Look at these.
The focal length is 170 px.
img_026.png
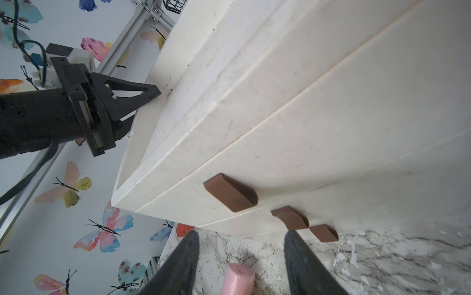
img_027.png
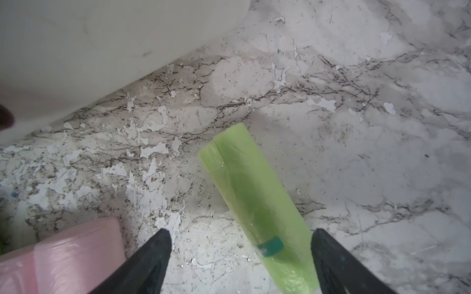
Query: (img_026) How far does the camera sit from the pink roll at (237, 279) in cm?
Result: About 26.6 centimeters.
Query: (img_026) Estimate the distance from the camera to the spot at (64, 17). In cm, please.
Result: Looks like 46.0 centimeters.
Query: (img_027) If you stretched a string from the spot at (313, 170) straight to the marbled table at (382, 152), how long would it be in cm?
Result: 8.1 centimeters
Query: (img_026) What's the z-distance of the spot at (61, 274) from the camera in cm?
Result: About 46.1 centimeters from the camera.
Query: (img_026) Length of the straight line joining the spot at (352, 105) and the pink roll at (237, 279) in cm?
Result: Roughly 30.0 centimeters.
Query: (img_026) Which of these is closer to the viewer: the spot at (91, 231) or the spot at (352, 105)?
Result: It looks like the spot at (352, 105) is nearer.
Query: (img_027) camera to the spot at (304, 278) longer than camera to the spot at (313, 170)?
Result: No.
